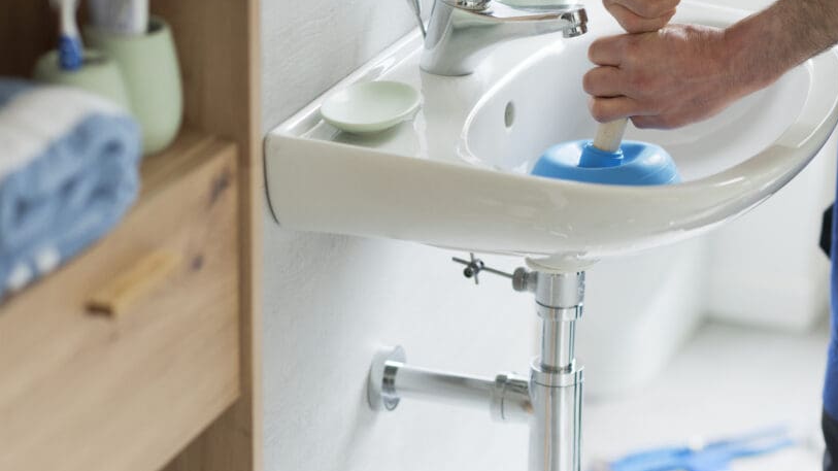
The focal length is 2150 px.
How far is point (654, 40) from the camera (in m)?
2.148
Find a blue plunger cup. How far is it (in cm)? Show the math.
Location: (608, 160)
Edge pixels: (539, 158), (673, 163)
Size in pixels = √((673 − 539)² + (163 − 158)²) = 134 px
Real size ≈ 13.1 cm
Distance = focal length × real size ÷ size in pixels = 2150 × 13.1 ÷ 134 = 210.2 cm
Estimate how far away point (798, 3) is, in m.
2.127
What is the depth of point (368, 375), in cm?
228.4
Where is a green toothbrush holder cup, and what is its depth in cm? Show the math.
Location: (146, 78)
Edge pixels: (129, 34), (171, 142)
Size in pixels = √((171 − 129)² + (142 − 34)²) = 116 px
Real size ≈ 9.2 cm
Distance = focal length × real size ÷ size in pixels = 2150 × 9.2 ÷ 116 = 170.5 cm
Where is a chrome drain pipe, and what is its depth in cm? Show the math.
Location: (515, 390)
Edge pixels: (380, 349), (580, 401)
Size in pixels = √((580 − 380)² + (401 − 349)²) = 207 px
Real size ≈ 21.8 cm
Distance = focal length × real size ÷ size in pixels = 2150 × 21.8 ÷ 207 = 226.4 cm
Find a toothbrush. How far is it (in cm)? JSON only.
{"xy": [68, 4], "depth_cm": 163.2}
